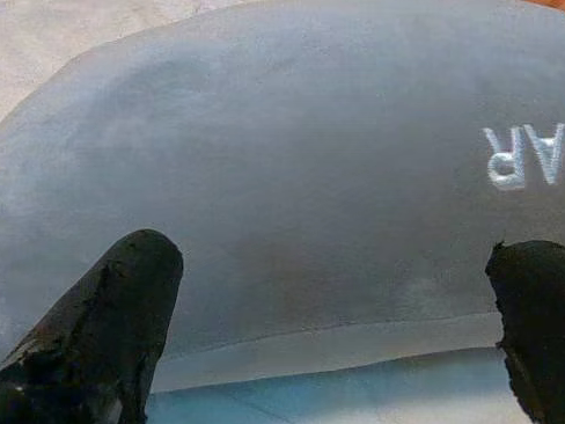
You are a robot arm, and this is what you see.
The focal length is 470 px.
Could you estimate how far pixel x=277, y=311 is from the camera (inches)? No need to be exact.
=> ~6 in
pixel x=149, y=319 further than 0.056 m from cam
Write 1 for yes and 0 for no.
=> 1
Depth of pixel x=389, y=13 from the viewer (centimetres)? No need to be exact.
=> ~19 cm
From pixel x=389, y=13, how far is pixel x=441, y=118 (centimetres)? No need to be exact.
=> ~6 cm
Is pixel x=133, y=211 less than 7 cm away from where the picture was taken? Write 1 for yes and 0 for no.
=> 0
